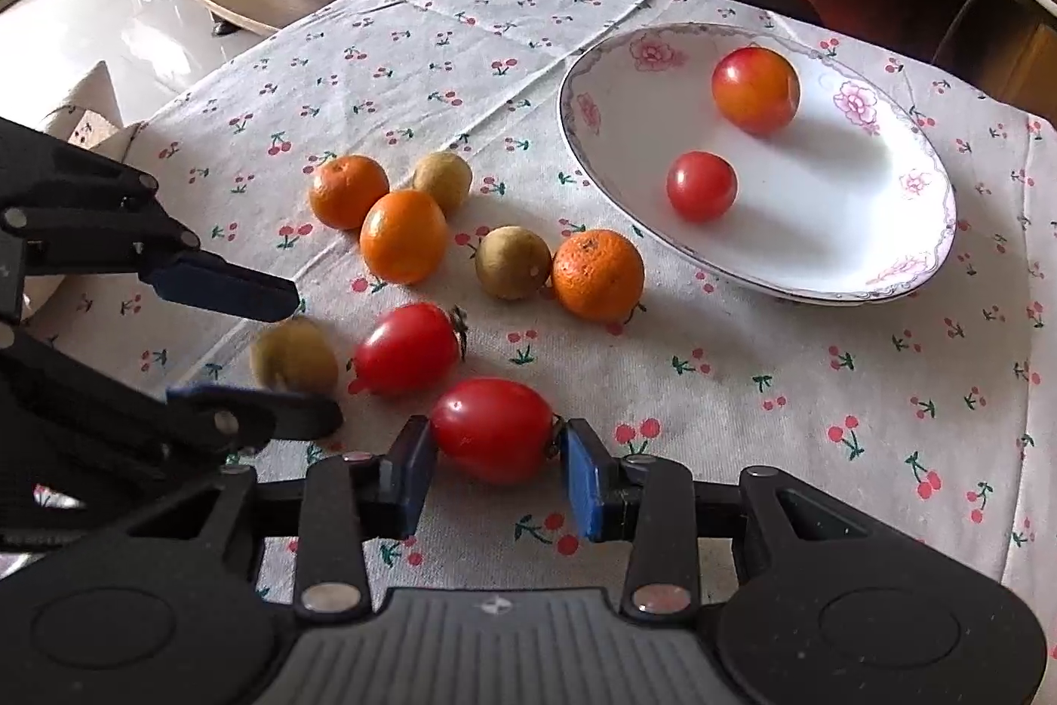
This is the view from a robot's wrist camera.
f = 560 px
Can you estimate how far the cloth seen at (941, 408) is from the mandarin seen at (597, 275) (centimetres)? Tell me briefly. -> Looks like 14.7 cm.
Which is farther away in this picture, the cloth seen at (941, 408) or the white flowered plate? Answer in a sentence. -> The white flowered plate is the farther one.
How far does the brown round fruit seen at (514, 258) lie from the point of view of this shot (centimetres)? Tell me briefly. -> About 18.6 cm from the camera.
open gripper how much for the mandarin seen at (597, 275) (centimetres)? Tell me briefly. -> About 3.0 cm across.
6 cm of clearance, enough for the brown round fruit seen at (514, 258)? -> Yes.
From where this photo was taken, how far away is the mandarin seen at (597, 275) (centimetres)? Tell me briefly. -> 17.7 cm from the camera.
